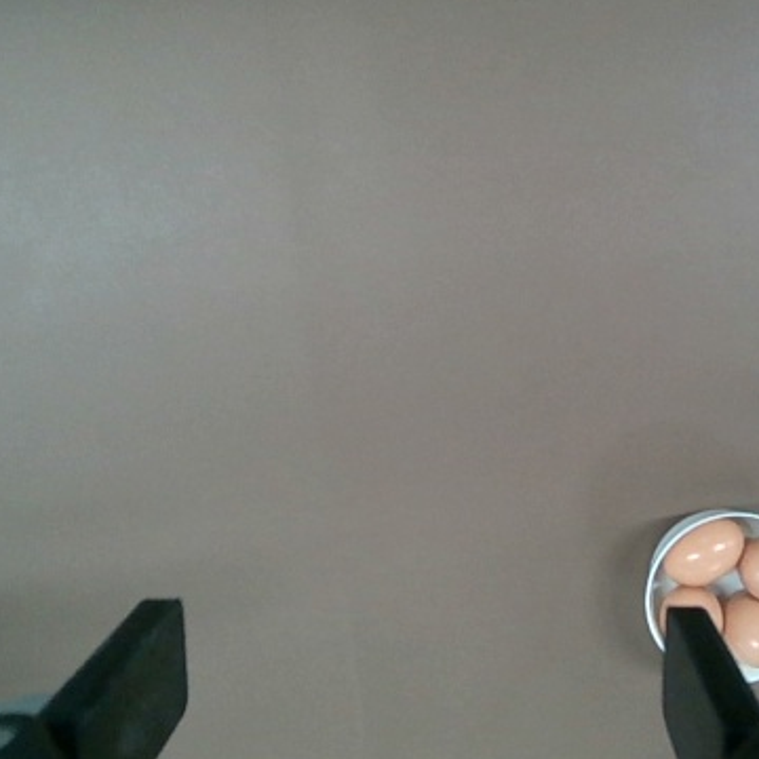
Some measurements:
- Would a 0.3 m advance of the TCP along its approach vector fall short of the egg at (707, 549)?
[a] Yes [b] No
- a
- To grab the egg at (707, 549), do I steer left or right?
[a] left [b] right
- b
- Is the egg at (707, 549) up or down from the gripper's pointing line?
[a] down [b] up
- a
